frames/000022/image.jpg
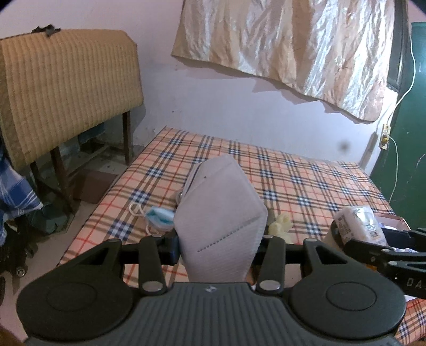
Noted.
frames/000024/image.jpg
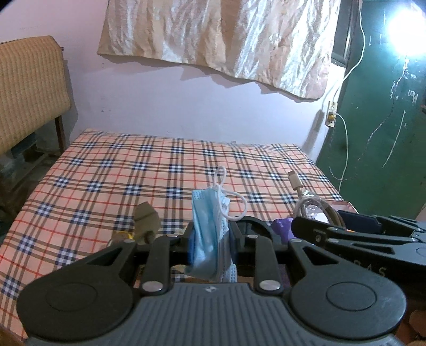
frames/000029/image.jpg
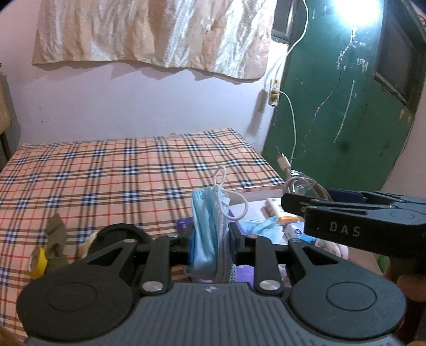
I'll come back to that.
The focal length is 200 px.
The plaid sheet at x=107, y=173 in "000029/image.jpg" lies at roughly 45.6 cm from the camera.
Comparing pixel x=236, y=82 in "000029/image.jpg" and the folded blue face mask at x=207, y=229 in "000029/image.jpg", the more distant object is pixel x=236, y=82 in "000029/image.jpg".
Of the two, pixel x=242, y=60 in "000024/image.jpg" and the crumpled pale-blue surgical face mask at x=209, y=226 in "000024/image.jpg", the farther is pixel x=242, y=60 in "000024/image.jpg".
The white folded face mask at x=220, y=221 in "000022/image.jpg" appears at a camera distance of 11.3 cm.
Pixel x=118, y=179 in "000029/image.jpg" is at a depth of 44.8 cm.
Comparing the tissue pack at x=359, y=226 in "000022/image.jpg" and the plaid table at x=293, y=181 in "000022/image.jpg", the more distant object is the plaid table.
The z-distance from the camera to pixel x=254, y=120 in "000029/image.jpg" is 122.3 cm.
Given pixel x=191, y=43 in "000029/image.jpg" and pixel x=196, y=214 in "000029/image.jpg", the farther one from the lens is pixel x=191, y=43 in "000029/image.jpg".
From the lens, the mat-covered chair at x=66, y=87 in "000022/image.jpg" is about 51.6 cm away.
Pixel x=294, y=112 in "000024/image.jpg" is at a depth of 108.1 cm.
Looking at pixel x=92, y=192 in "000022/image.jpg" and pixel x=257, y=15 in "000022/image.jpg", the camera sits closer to pixel x=257, y=15 in "000022/image.jpg".
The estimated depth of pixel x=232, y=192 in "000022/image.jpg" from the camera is 12.2 cm.
